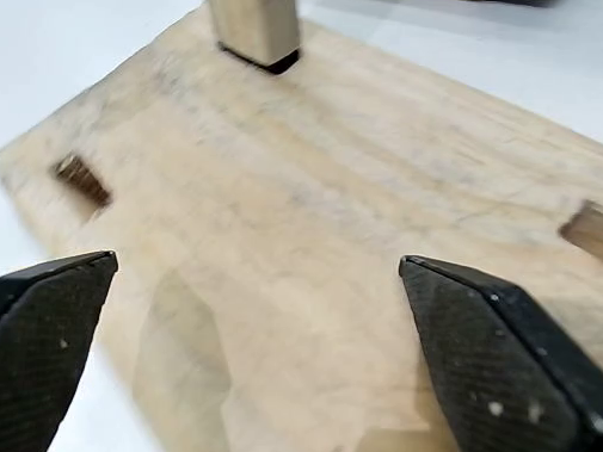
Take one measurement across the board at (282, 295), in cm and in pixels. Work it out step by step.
Real size ≈ 16.2 cm
Opposite edges: (133, 388), (558, 125)
Apparent size = √((558 − 133)² + (388 − 125)²) = 500 px
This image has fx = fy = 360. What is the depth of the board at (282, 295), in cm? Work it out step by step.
Distance from the camera = focal length × real size / apparent size = 360 × 16.2 / 500 = 11.7 cm
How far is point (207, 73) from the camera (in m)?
0.167
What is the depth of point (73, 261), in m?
0.083
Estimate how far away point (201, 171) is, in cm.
14.0
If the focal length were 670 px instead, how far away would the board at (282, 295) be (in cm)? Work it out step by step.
Distance from the camera = focal length × real size / apparent size = 670 × 16.2 / 500 = 21.7 cm
